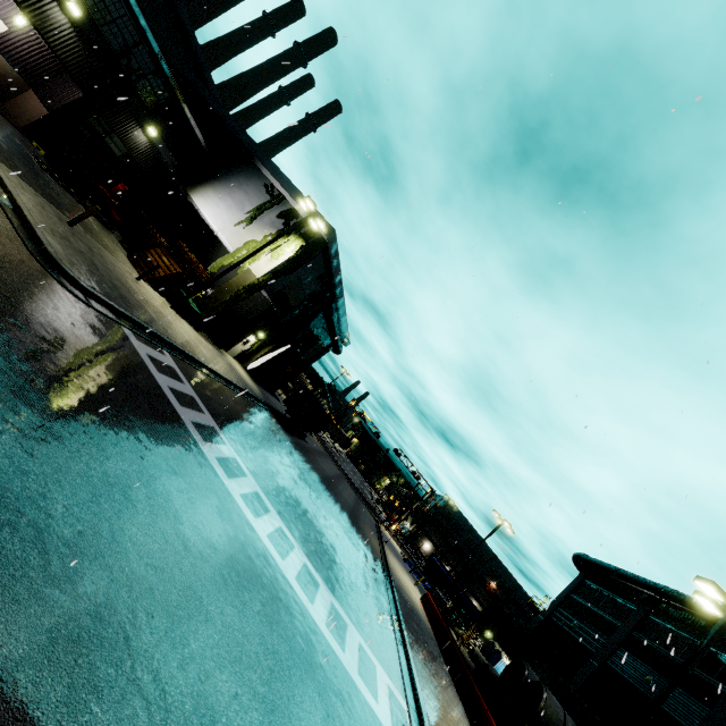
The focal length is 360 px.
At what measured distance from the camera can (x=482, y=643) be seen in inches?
1320

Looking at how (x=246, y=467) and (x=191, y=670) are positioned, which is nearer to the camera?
(x=191, y=670)

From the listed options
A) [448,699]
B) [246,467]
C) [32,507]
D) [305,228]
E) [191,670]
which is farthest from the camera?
[305,228]

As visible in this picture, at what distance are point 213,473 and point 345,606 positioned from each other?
22.1 feet

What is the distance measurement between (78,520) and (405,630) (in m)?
16.9

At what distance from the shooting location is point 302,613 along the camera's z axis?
29.5 feet

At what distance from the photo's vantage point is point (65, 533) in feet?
14.7

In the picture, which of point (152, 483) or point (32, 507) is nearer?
point (32, 507)

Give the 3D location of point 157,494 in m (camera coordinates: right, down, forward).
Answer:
(-3.91, 2.49, 6.89)

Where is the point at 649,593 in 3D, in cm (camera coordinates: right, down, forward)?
(1992, 1606, 2525)

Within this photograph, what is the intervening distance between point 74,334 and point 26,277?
1.58m

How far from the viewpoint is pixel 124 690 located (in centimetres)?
382

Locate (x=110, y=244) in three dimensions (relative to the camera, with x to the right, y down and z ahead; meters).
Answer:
(-12.65, -5.94, 18.19)

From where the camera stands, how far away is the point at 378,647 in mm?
12547

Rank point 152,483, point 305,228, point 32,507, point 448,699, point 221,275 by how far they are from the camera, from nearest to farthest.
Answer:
point 32,507 < point 152,483 < point 448,699 < point 221,275 < point 305,228

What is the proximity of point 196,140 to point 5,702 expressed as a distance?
27.8 meters

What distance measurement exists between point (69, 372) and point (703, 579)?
1947cm

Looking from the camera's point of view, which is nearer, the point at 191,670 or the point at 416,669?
the point at 191,670

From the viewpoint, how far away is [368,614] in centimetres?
1427

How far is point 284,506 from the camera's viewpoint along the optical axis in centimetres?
1413

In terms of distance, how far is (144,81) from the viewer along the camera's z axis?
19312mm

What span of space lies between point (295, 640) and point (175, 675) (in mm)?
3956

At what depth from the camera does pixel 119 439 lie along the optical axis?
277 inches
